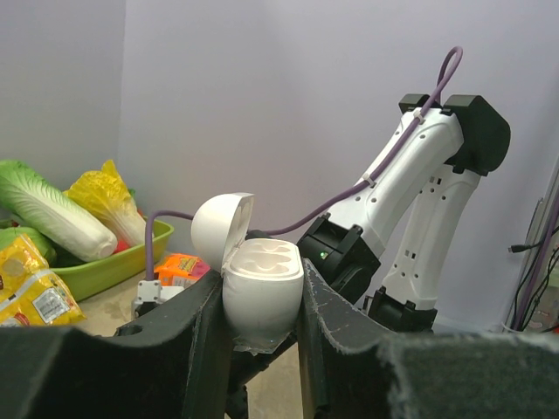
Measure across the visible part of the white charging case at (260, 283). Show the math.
True size: about 5.3 cm
Endpoints: (223, 195), (284, 338)
Size in the image = sqrt((284 - 223)^2 + (338 - 195)^2) = 155 px
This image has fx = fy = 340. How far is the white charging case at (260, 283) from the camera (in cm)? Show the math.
Depth = focal length * true size / size in the image = 340 * 5.3 / 155 = 11.6 cm
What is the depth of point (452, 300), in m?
0.75
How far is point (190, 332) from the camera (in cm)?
7.4
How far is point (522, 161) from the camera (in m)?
0.66
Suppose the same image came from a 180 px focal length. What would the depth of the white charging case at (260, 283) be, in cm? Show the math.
Depth = focal length * true size / size in the image = 180 * 5.3 / 155 = 6.2 cm
